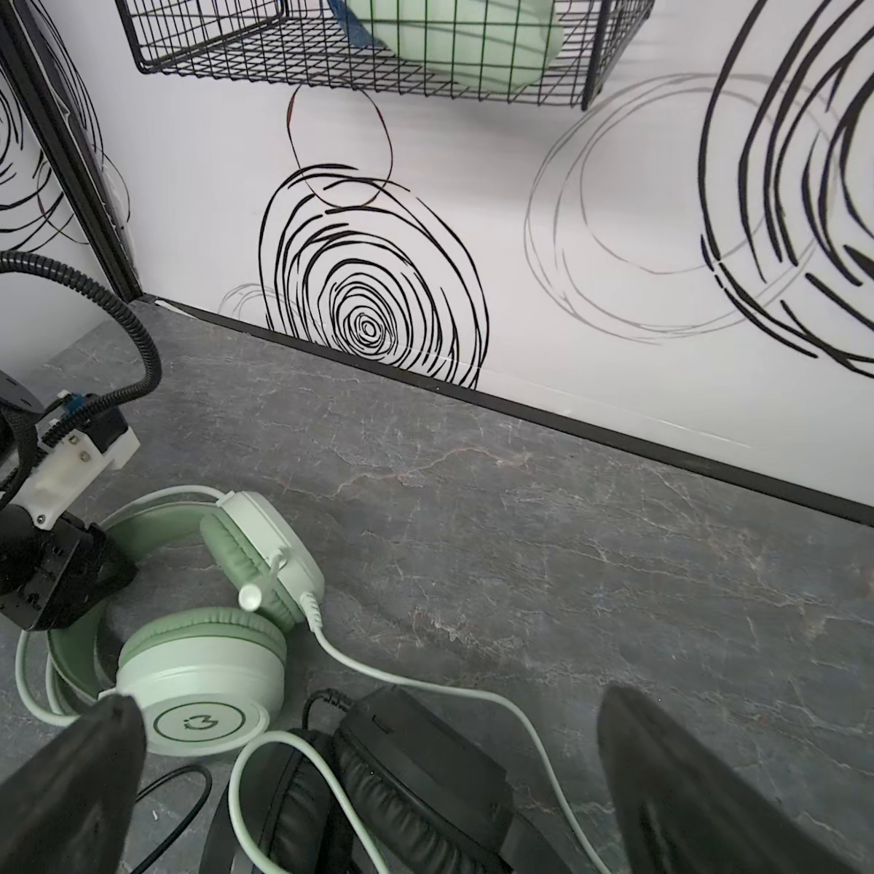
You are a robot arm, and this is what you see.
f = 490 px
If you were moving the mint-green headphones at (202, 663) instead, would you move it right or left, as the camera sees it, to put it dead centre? right
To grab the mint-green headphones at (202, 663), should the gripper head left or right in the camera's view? left
